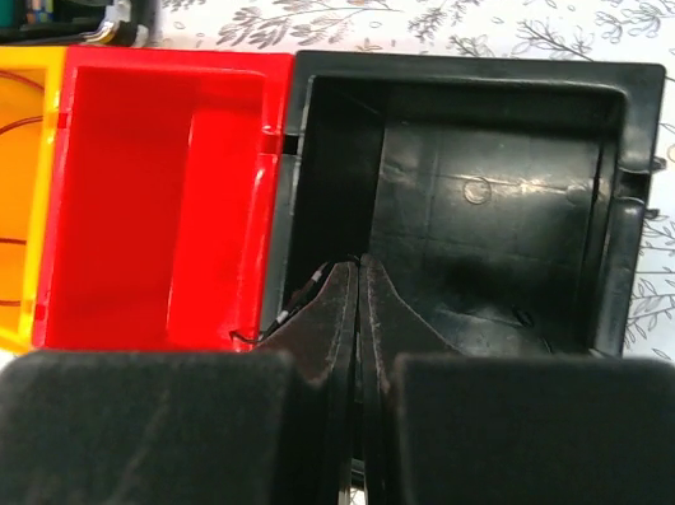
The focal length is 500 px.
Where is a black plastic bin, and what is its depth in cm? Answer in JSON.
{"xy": [493, 177], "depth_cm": 22.8}
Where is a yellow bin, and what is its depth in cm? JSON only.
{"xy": [3, 262], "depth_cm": 31.8}
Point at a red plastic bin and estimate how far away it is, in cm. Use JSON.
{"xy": [170, 135], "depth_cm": 27.9}
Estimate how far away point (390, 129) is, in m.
0.246
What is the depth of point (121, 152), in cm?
25.1
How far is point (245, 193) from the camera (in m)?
0.280
